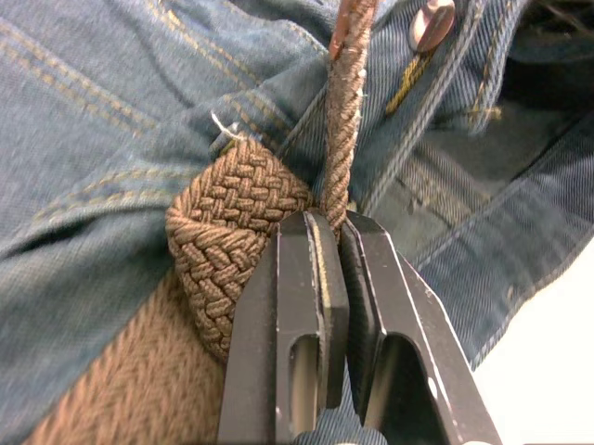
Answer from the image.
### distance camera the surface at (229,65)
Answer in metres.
0.153

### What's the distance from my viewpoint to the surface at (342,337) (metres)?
0.064

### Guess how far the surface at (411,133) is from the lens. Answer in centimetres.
9.8

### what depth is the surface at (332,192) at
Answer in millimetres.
81

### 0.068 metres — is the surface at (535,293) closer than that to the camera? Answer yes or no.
no

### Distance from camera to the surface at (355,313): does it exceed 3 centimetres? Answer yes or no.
yes

